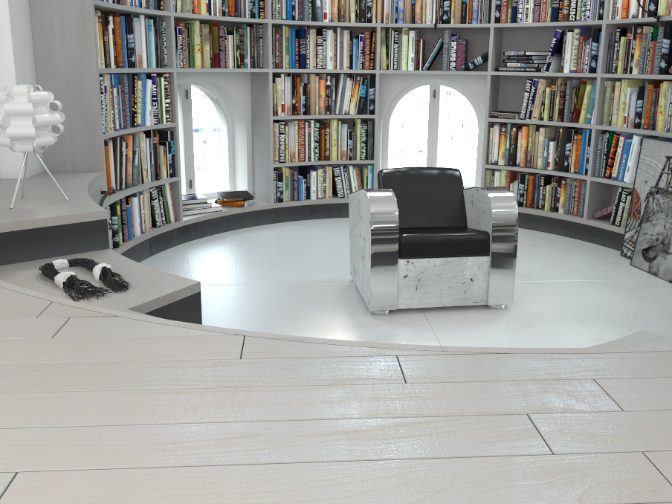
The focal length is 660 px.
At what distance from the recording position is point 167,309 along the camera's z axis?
93.5 inches

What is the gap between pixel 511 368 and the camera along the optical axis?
1.42 metres

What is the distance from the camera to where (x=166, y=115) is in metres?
4.62

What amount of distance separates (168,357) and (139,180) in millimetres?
3297

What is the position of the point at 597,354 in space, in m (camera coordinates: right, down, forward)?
(0.59, 0.23, 1.48)

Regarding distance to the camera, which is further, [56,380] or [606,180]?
[606,180]

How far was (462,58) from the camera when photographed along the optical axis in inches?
213

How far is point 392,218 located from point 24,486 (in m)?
2.60

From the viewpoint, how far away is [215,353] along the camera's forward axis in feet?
4.85

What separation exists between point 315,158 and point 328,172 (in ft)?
0.56

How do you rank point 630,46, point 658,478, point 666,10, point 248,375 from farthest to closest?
point 630,46
point 666,10
point 248,375
point 658,478

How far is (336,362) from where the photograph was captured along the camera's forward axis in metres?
1.44

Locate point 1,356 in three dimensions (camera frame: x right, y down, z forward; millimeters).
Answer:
(-729, 227, 1458)

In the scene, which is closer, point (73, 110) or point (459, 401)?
point (459, 401)

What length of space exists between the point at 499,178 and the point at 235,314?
294 cm

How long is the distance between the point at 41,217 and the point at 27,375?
1528mm

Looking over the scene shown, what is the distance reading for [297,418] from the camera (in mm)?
1214

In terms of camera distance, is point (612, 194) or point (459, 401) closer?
point (459, 401)

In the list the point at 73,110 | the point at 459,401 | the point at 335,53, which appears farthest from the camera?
the point at 335,53

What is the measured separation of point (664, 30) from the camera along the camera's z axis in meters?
4.33

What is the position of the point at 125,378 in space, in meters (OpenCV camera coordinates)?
(-0.43, 0.26, 1.36)

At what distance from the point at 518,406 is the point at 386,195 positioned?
233 cm

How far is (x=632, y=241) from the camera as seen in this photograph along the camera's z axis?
4626 millimetres
